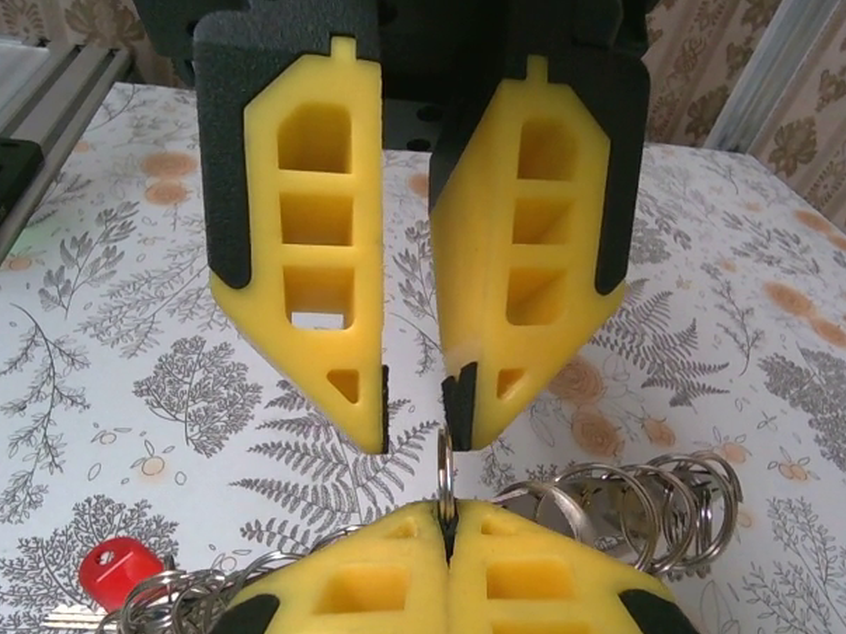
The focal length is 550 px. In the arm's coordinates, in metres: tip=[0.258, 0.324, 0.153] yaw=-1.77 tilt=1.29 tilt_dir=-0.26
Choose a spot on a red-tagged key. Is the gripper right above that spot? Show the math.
Red-tagged key: pixel (117, 564)
Where the gripper would land: below the image
Error right in the image ≈ -0.092 m
Error up in the image ≈ 0.044 m
Image right, in the arm's axes = (cos(yaw), sin(yaw)) = (cos(-1.77), sin(-1.77)) = (-0.198, -0.980)
Image up, in the arm's axes = (-sin(yaw), cos(yaw)) = (0.980, -0.198)
Move = error right · image right + error up · image up = -0.092 · (-0.198, -0.980) + 0.044 · (0.980, -0.198) = (0.061, 0.081) m
New position = tip + move = (0.258, 0.324) + (0.061, 0.081) = (0.319, 0.405) m
Length of the move = √(0.061² + 0.081²) = 0.101 m
Lined up (within 0.02 m)? 0.101 ≥ 0.02, so no
